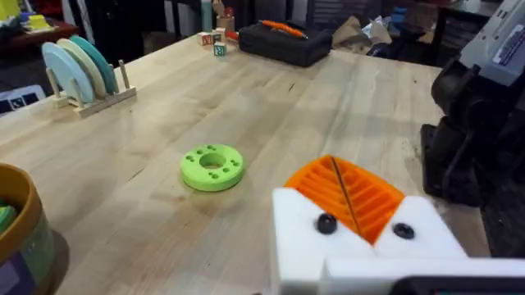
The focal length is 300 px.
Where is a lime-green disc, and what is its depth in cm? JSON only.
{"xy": [212, 169], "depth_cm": 43.0}
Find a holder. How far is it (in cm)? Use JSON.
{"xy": [84, 110], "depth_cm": 53.7}
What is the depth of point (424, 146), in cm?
49.6
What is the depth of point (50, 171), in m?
0.417
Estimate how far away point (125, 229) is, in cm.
34.3
